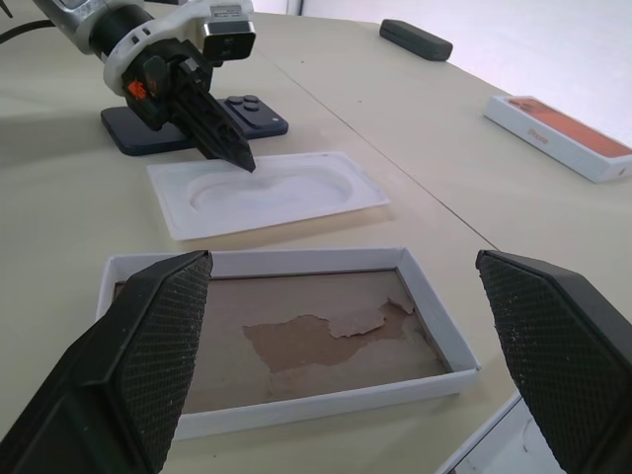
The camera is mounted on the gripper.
(1) What distance is there between point x=119, y=246 and point x=534, y=276, in millimeters?
Solution: about 234 millimetres
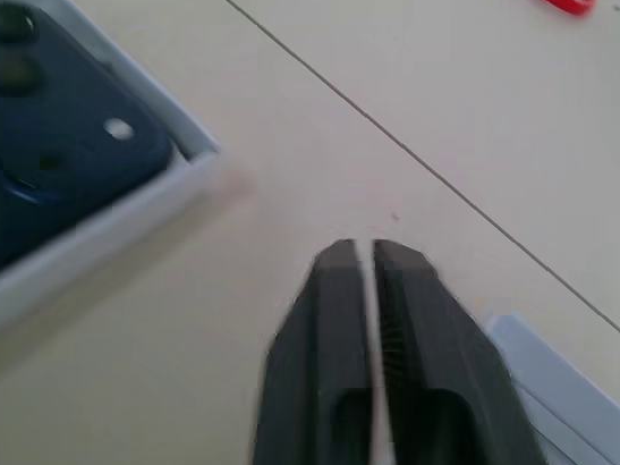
(2) What distance is there between point x=108, y=121 and point x=417, y=217, in millimeters?
Solution: about 125 millimetres
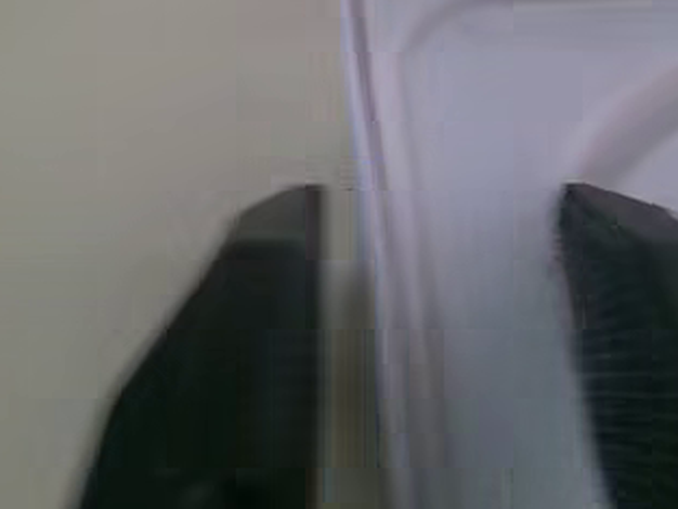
(3) What distance is there between point x=555, y=401 and point x=527, y=167, in millimeters?
Solution: about 29 millimetres
